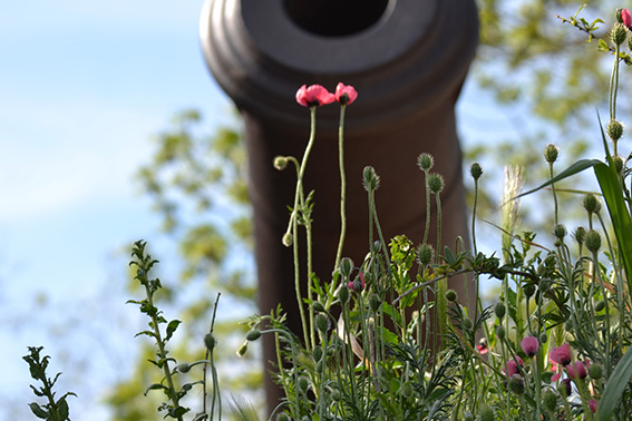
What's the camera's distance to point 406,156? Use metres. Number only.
2.20
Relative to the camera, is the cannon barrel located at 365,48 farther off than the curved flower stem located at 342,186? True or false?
True.
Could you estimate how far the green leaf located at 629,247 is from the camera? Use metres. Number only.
1.10
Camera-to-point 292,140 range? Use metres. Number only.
2.21
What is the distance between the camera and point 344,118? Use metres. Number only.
2.16
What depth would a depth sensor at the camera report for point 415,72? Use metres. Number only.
2.18
